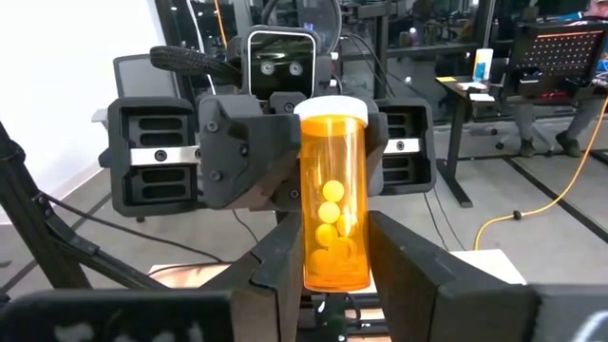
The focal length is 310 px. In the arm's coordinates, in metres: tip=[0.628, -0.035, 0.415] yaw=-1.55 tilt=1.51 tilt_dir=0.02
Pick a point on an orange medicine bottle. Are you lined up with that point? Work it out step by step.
Orange medicine bottle: pixel (332, 114)
Spot straight below the gripper: (340, 223)
Offset right in the picture ≈ 0.000 m
Offset up in the picture ≈ 0.012 m
Picture right, in the arm's axes = (cos(yaw), sin(yaw)) = (cos(-1.55), sin(-1.55)) = (0.021, -1.000)
Picture up, in the arm's axes = (-sin(yaw), cos(yaw)) = (1.000, 0.021)
Move = offset right * picture right + offset up * picture up = 0.000 * (0.021, -1.000) + 0.012 * (1.000, 0.021) = (0.012, 0.000) m
Goal = tip + move = (0.628, -0.035) + (0.012, 0.000) = (0.640, -0.035) m
Distance to move = sqrt(0.012^2 + 0.000^2) = 0.012 m
Lined up (within 0.02 m)? 0.012 < 0.02, so yes
